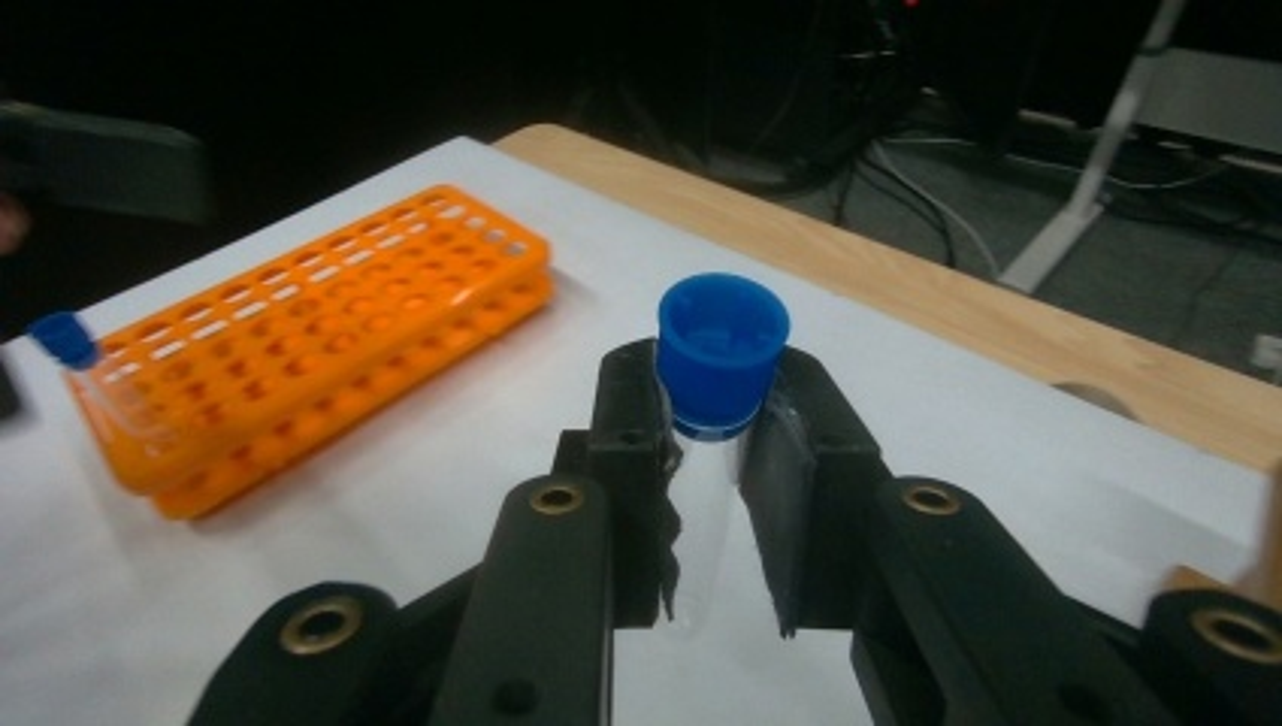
Which one would leave more free room on a small plate if set down on it, the orange rack at pixel column 279, row 355 or the blue cap at pixel column 724, row 316?
the blue cap
Is the arm less likely to bump nearby things while moving the orange rack at pixel column 279, row 355 than while moving the blue cap at pixel column 724, row 316?
no
Tapping the orange rack at pixel column 279, row 355 on its left edge sends it which way, toward the centre or away from the centre of the image?
toward the centre
